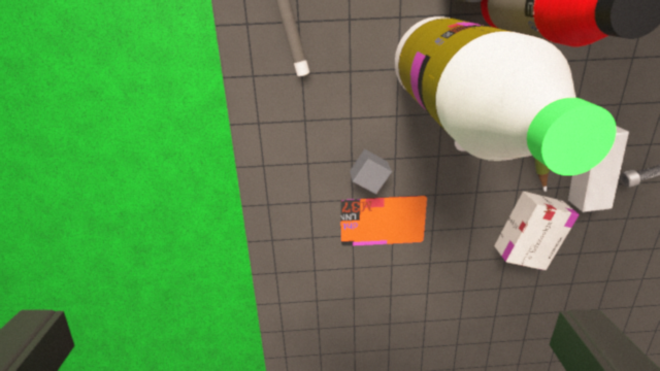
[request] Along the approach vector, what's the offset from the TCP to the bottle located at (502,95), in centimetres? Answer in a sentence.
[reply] The forward offset of the bottle located at (502,95) from the gripper's fingertips along the gripper's pointing direction is 12.9 centimetres.
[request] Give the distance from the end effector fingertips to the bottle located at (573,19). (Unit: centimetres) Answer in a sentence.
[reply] From the fingertips, the distance to the bottle located at (573,19) comes to 23.9 centimetres.
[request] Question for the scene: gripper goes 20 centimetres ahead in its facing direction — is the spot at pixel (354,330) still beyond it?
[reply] Yes.
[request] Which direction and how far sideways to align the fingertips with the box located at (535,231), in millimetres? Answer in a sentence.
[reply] The lateral shift required before the jaws line up with the box located at (535,231) is 209 millimetres to the right.
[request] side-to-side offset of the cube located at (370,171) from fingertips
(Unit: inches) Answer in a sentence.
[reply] The horizontal offset in the image from the tool tip to the cube located at (370,171) is 1.8 inches to the right.
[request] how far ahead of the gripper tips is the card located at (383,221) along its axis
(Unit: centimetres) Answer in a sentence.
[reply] The axial distance from the jaws to the card located at (383,221) is 30.2 centimetres.
